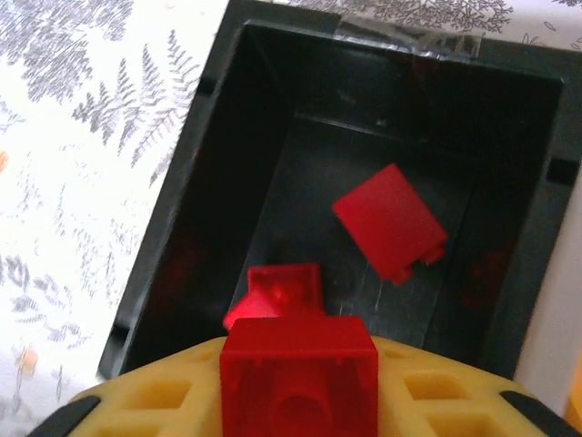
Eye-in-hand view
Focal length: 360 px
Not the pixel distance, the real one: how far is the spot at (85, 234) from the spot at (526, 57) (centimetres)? 23.7 cm
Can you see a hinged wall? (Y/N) N
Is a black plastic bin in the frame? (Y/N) Y
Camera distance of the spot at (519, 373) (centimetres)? 9.2 cm
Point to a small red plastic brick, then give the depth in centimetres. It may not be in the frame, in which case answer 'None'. (299, 360), 6.7 cm
